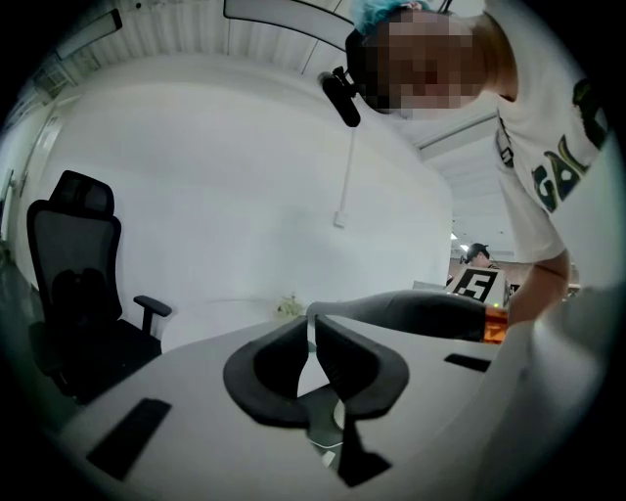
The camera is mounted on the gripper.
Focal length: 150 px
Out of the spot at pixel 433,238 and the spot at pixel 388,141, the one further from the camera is the spot at pixel 433,238.
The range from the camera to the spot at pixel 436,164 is 51.1 in.
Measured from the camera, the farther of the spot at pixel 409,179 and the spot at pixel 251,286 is the spot at pixel 409,179.
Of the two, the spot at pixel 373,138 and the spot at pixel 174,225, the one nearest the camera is the spot at pixel 174,225.
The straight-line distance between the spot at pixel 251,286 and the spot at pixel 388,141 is 63.6 in.
